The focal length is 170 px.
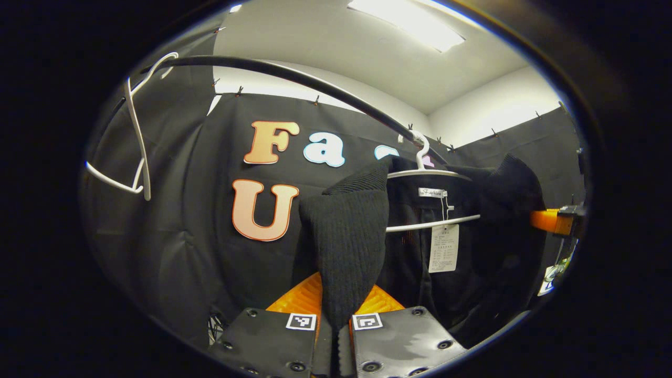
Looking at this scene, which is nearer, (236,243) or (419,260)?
(419,260)

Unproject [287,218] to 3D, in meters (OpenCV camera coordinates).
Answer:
(-0.227, 0.147, 0.760)

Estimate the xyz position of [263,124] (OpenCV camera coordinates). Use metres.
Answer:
(-0.428, -0.447, 0.859)

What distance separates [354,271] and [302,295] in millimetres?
42

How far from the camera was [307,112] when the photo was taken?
990mm

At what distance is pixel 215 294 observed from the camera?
0.553 metres

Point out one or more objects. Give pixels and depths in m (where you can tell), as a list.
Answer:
- black rail (294, 78): 0.160 m
- black knit cardigan (352, 246): 0.125 m
- paper tag (442, 248): 0.207 m
- empty white hanger (140, 140)

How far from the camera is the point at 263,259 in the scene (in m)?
0.691

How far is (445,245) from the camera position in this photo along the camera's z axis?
0.206m

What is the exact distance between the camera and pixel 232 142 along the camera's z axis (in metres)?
0.779

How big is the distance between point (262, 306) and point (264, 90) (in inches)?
63.21

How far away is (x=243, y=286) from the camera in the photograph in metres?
0.629

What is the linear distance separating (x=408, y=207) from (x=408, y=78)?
8.115 feet

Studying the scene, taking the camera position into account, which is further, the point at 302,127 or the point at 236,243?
the point at 302,127

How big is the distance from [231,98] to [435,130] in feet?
8.750

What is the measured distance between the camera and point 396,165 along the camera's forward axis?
0.830 feet

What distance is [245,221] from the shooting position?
2.309 feet
